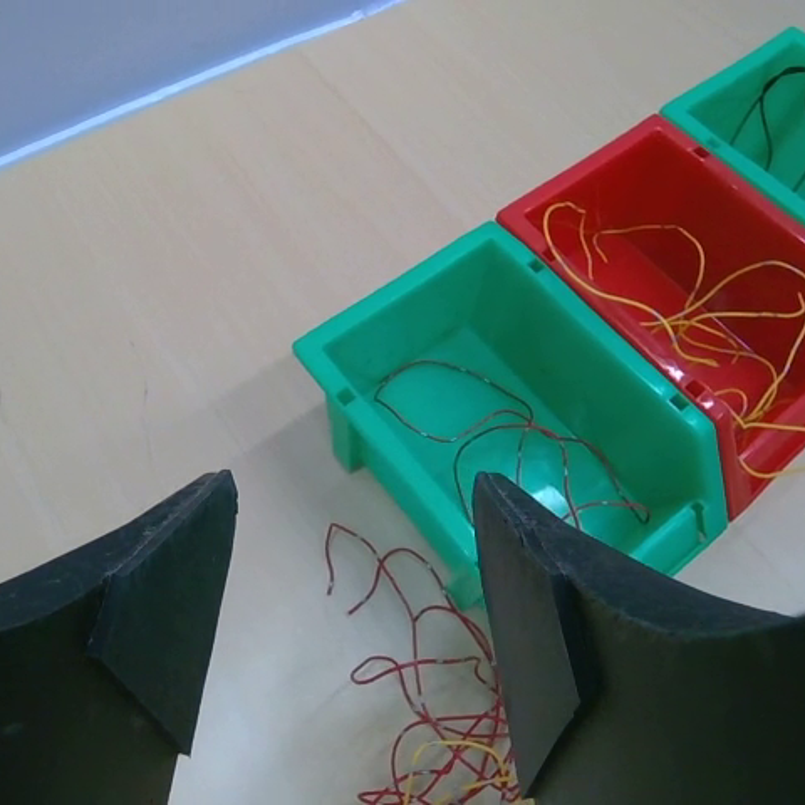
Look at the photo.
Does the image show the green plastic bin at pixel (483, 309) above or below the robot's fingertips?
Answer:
The green plastic bin at pixel (483, 309) appears above the robot's fingertips in the image.
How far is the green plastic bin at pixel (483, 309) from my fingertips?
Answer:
Estimated at 22.5 cm.
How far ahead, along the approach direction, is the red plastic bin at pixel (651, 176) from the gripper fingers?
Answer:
Around 24.7 cm to go.
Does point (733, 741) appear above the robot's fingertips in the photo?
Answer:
No.
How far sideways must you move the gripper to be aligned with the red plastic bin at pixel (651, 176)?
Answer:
15.8 cm to the right to line up with the red plastic bin at pixel (651, 176).
